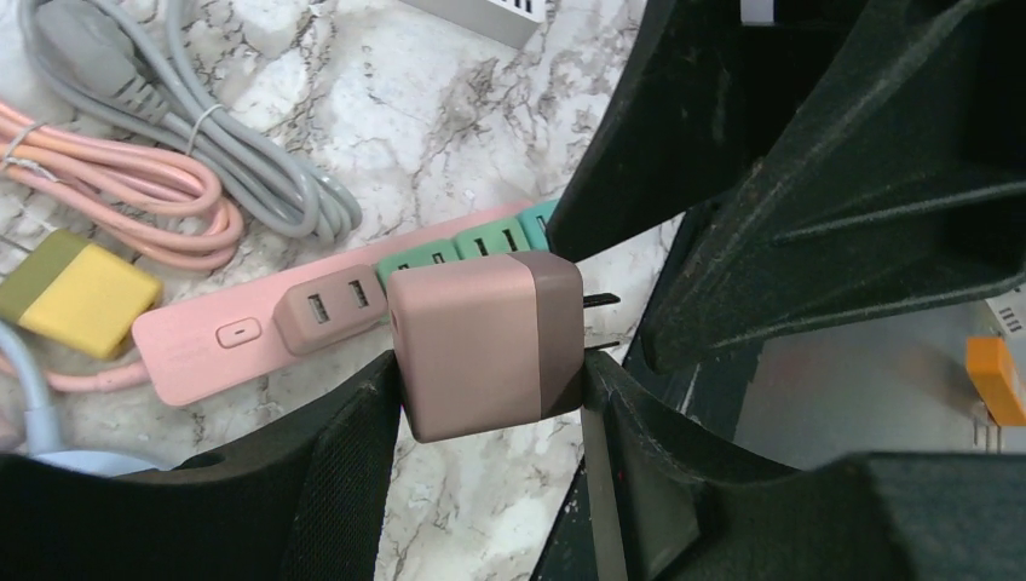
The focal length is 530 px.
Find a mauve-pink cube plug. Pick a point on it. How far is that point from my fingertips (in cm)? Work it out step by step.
Where the fingertips would meet: at (492, 362), depth ≈ 14.9 cm
Mauve-pink cube plug: at (485, 345), depth ≈ 12.3 cm
Ahead = object depth - fingertip depth = 12.3 - 14.9 = -2.6 cm
Right of the fingertips ≈ 0.0 cm
Down from the fingertips ≈ -0.7 cm
Total distance = √(ahead² + right² + down²) = √((-2.6)² + 0.0² + (-0.7)²) = 2.7 cm
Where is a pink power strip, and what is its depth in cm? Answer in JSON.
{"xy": [206, 345], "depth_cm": 23.2}
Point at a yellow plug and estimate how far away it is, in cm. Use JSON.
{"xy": [78, 291], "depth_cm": 21.4}
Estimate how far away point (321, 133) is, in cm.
31.2
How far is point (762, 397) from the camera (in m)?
0.46
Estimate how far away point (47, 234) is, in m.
0.23
